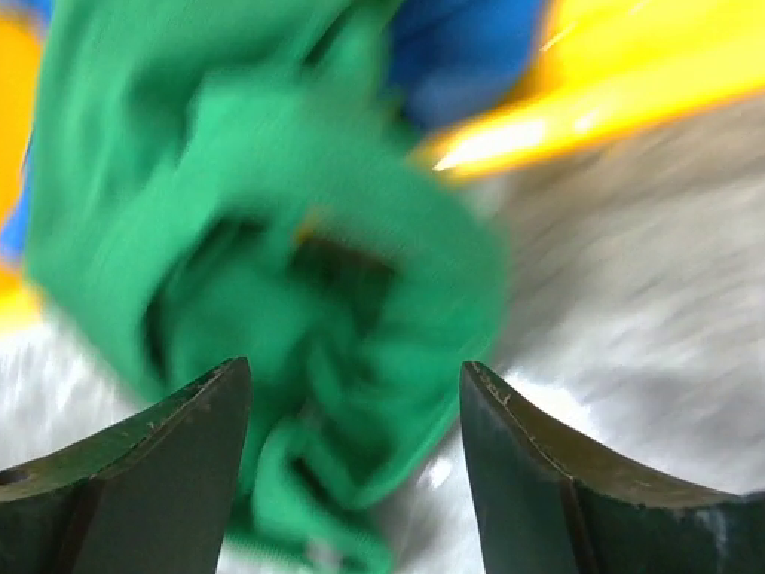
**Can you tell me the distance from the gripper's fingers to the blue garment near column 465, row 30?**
12.6 centimetres

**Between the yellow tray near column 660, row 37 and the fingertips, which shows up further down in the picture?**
the fingertips

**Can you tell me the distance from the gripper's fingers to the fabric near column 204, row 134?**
7.5 centimetres

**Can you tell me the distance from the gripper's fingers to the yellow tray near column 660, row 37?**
13.8 centimetres

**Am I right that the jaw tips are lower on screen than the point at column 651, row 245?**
yes

